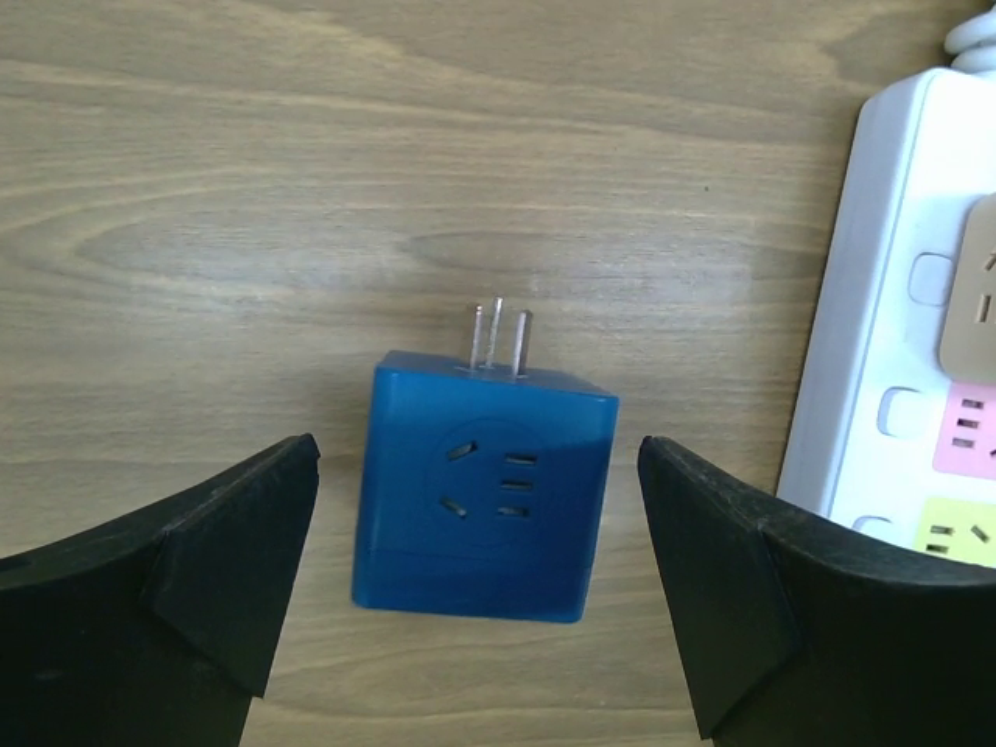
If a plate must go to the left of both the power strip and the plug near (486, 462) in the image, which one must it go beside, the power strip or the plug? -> the plug
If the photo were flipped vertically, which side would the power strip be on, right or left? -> right
